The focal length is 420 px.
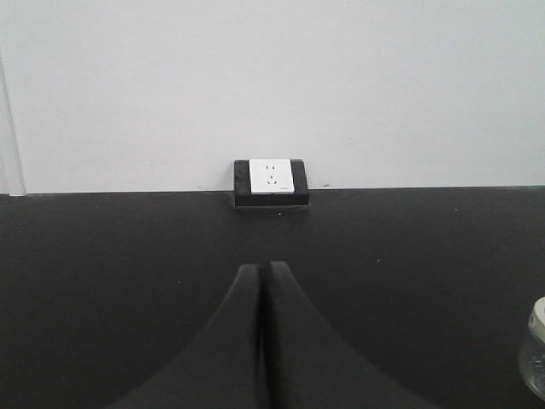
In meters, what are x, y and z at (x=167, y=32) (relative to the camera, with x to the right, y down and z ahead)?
(-0.177, -0.279, 0.772)

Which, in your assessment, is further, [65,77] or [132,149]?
[132,149]

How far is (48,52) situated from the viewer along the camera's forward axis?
2.511ft

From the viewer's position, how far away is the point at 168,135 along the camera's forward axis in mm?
846

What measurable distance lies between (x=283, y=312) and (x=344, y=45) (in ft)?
2.610

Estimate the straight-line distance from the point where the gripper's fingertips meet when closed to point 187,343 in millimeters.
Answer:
381

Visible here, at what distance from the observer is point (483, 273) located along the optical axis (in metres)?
0.609

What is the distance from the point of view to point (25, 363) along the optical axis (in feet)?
1.418

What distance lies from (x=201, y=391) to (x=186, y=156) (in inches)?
32.39

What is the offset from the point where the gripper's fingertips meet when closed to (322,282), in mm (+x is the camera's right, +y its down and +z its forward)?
(80, 103, 455)

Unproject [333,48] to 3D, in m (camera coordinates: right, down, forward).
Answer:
(0.133, -0.264, 0.812)

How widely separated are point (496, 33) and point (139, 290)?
80.3 cm

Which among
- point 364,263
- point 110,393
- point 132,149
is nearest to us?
point 110,393

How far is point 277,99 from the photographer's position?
2.755 feet

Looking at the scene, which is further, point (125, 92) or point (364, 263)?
point (125, 92)

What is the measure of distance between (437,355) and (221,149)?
1.831 ft

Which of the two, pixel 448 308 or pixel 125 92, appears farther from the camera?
pixel 125 92

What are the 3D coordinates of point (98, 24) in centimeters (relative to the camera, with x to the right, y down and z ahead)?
(-29.6, -28.8, 75.6)

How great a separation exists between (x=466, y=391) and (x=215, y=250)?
0.380m

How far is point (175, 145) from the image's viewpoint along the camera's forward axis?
0.854 m

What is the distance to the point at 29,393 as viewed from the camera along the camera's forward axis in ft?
1.304

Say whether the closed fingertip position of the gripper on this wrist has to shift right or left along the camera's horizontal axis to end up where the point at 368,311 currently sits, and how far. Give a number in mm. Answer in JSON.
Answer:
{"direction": "right", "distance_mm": 128}

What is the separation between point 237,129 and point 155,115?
163 millimetres

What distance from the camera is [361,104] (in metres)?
0.860

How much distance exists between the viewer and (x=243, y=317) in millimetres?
86

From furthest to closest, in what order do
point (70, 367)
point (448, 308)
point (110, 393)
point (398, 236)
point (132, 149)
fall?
point (132, 149) > point (398, 236) > point (448, 308) > point (70, 367) > point (110, 393)

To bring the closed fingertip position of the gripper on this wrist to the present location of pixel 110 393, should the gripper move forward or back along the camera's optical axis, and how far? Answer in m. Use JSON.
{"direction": "forward", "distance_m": 0.280}
